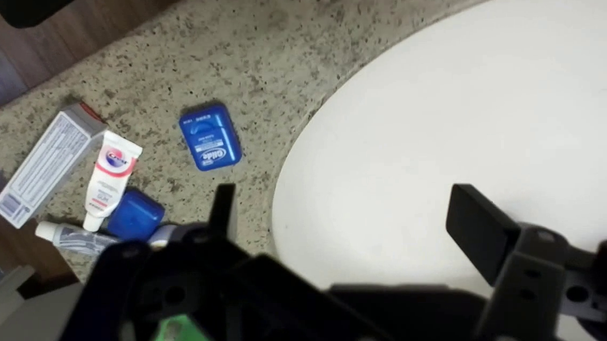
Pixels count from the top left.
[request] Can you confirm whether the white tube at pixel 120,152 is wider than 0.02 m?
[reply] Yes.
[request] Is the measured width of the blue case at pixel 205,124 below 0.026 m?
[reply] No.
[request] For horizontal centring in the photo, must the blue case at pixel 205,124 travel left or right?
[reply] Right.
[request] If we moved the white tube instead of the camera, which way sideways would it need to go to be horizontally centred in the photo?
[reply] Right.
